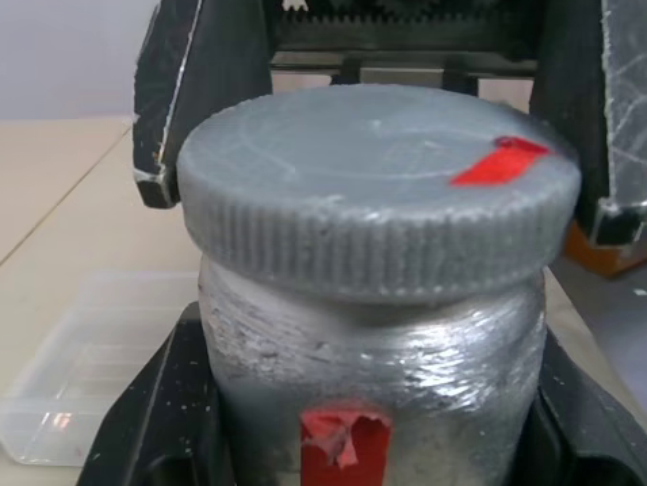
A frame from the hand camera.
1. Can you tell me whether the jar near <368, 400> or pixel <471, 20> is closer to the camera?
Closer: the jar near <368, 400>
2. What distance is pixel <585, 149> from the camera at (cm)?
The camera is 6.4 centimetres from pixel <585, 149>.
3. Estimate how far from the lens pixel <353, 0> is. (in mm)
Around 110 millimetres.
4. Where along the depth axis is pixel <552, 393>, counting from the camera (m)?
Estimated at 0.066 metres.
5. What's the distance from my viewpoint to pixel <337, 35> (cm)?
I'd estimate 11.1 centimetres.
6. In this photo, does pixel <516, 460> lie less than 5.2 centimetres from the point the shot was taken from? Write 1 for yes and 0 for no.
0
